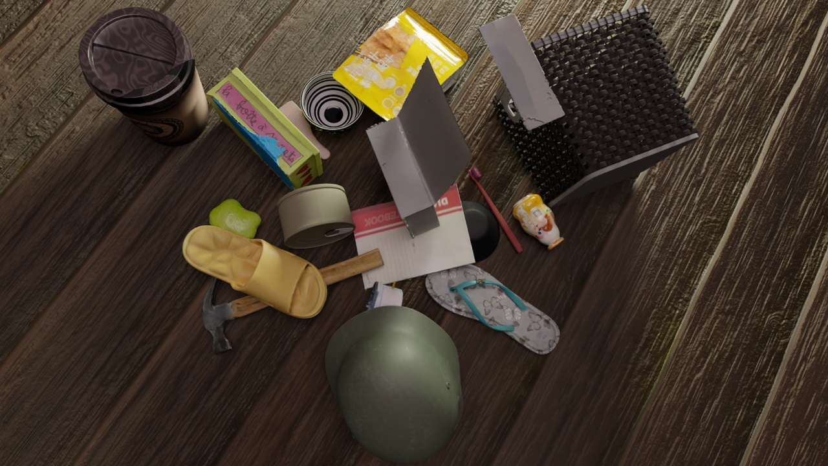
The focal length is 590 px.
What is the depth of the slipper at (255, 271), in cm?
101.0
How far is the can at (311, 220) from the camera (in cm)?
105.5
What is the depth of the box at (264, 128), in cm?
109.0
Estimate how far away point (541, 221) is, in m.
1.091
